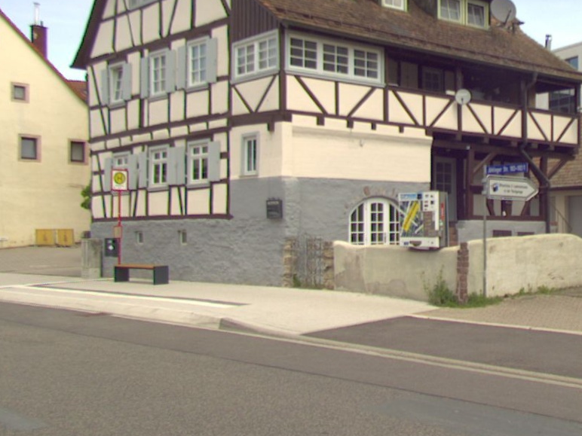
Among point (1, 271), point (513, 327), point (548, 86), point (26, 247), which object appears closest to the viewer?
point (513, 327)

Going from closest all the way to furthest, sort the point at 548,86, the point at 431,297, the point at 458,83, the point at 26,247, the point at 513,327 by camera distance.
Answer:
the point at 513,327 → the point at 431,297 → the point at 458,83 → the point at 548,86 → the point at 26,247

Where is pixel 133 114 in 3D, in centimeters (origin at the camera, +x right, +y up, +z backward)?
(-436, 289, -2285)

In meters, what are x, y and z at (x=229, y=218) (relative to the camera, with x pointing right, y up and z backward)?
(-1.43, 0.01, -19.35)

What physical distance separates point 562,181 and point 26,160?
30.6 meters

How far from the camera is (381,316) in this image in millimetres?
12588

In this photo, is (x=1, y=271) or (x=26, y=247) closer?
(x=1, y=271)

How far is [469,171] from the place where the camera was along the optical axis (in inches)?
917

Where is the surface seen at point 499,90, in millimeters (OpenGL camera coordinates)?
(6314, 3779, -22131)

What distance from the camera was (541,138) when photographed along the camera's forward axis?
21.9 meters

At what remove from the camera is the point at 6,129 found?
149 feet

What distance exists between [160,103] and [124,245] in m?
4.33

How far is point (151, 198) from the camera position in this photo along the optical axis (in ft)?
72.3

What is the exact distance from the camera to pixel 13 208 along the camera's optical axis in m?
45.6

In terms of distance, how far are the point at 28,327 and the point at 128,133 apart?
10.1 metres

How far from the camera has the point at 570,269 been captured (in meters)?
14.6

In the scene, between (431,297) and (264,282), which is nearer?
(431,297)

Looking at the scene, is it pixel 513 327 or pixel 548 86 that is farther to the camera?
pixel 548 86

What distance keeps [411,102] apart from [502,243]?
5.06m

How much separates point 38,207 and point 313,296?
3437 centimetres

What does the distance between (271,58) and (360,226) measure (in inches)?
177

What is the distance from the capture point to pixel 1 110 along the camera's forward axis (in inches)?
1787

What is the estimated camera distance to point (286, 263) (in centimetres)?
1759
